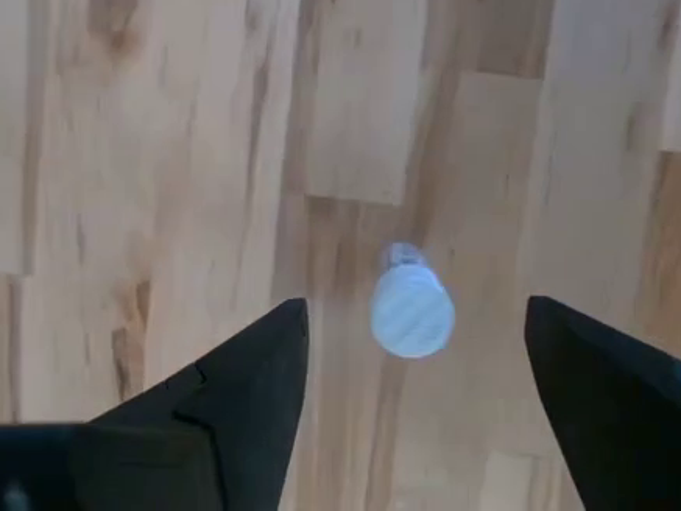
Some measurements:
For a straight-on approach to the small upright white-capped vial at (412, 312), shift the end effector 0.4 cm to the left and 0.7 cm up.
